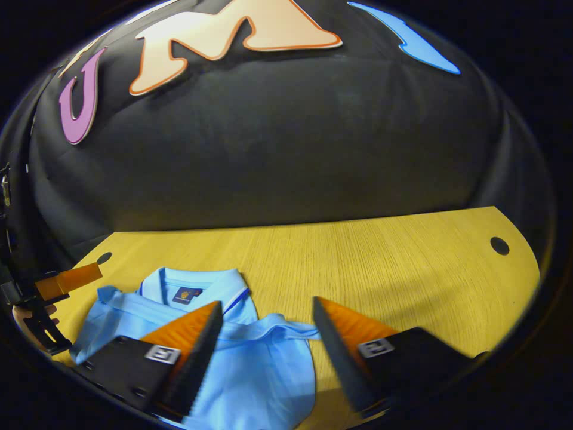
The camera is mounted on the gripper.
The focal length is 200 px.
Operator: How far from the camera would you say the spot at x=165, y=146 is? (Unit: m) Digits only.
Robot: 0.262
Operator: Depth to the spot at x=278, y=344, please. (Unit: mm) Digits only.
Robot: 145
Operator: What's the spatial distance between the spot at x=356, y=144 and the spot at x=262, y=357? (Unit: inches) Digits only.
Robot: 12.7
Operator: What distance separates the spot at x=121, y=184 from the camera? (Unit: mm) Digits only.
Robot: 301
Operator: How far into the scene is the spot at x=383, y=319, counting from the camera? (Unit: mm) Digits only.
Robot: 151
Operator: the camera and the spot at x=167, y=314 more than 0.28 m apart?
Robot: no
